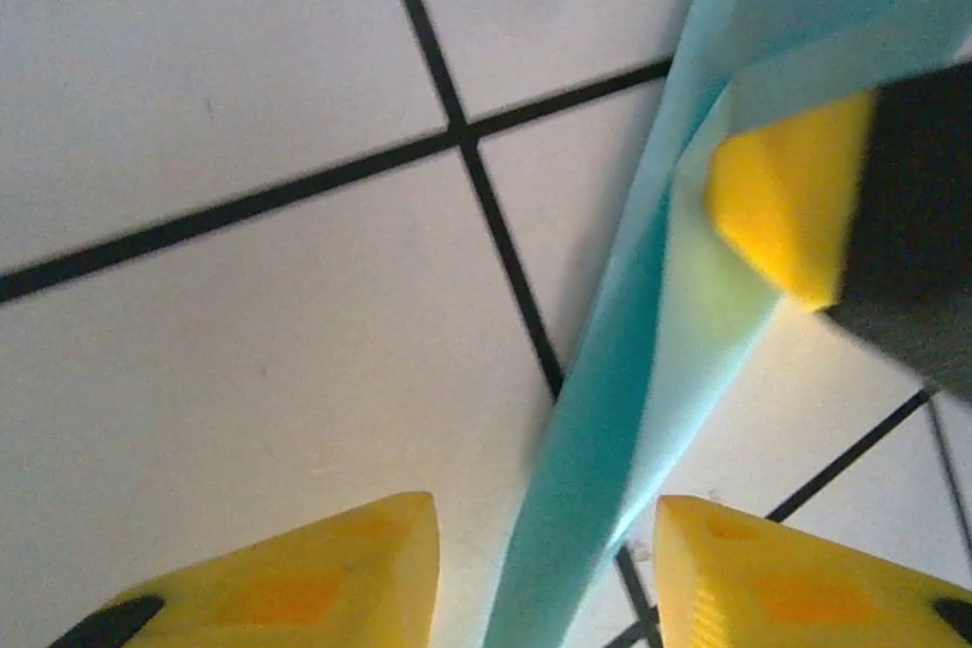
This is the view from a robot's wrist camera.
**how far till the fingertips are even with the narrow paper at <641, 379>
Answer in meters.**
0.043 meters more.

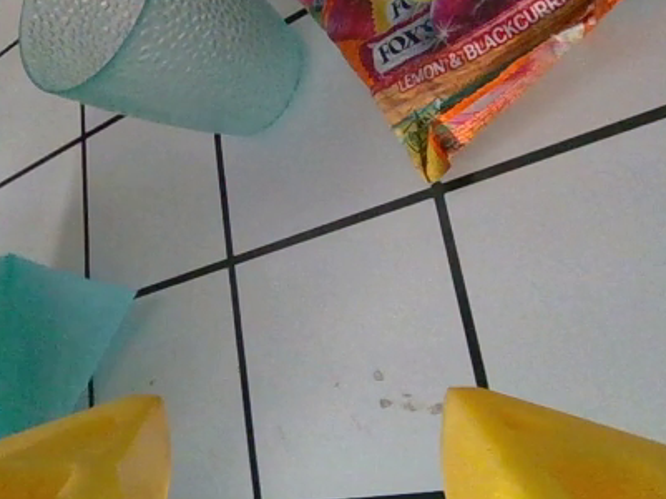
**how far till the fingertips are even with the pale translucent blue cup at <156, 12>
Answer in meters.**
0.139 meters more.

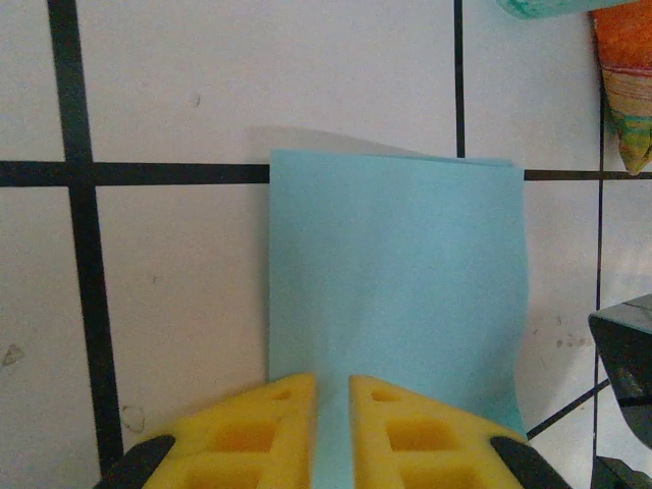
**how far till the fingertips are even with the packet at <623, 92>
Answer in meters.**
0.106 meters more.

